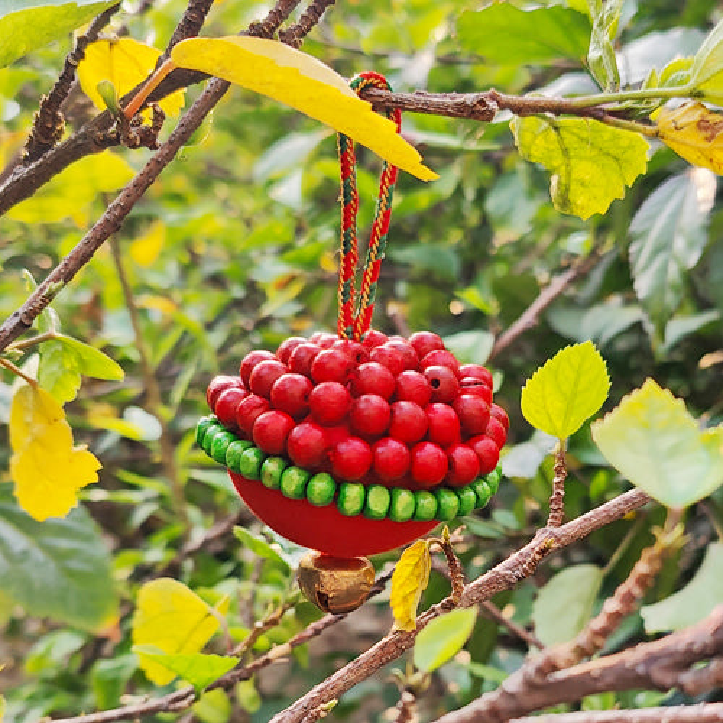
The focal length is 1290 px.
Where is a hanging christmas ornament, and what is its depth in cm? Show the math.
Pixel: (357, 424)
Edges: (344, 610), (379, 77)
Size in pixels = sqrt((379 - 344)**2 + (610 - 77)**2) = 534 px
Physical size ~ 12.5 cm
Depth = focal length * physical size / size in pixels = 1290 * 12.5 / 534 = 30.2 cm
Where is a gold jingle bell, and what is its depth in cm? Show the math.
Pixel: (336, 582)
Edges: (300, 576), (370, 586)
Size in pixels = sqrt((370 - 300)**2 + (586 - 576)**2) = 71 px
Physical size ~ 1.7 cm
Depth = focal length * physical size / size in pixels = 1290 * 1.7 / 71 = 30.9 cm
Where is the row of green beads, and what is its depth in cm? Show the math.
Pixel: (343, 492)
Edges: (198, 443), (482, 506)
Size in pixels = sqrt((482 - 198)**2 + (506 - 443)**2) = 291 px
Physical size ~ 6.6 cm
Depth = focal length * physical size / size in pixels = 1290 * 6.6 / 291 = 29.3 cm
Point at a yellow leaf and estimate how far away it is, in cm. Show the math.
Pixel: (301, 91)
Edges: (188, 39), (434, 172)
Size in pixels = sqrt((434 - 188)**2 + (172 - 39)**2) = 280 px
Physical size ~ 5.3 cm
Depth = focal length * physical size / size in pixels = 1290 * 5.3 / 280 = 24.4 cm
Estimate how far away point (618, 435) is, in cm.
23.0
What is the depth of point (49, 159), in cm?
29.3
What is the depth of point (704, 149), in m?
0.281
